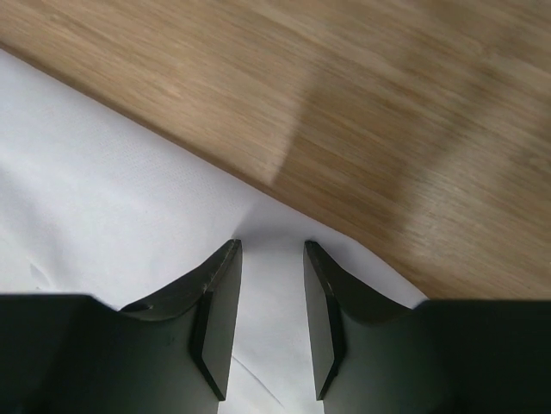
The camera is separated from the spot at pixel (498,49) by 11 cm.
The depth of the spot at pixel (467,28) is 11 cm.
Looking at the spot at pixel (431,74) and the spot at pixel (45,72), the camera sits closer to the spot at pixel (431,74).
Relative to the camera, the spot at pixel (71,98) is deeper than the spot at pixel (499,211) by 3 cm.
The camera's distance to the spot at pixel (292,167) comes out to 14 cm.
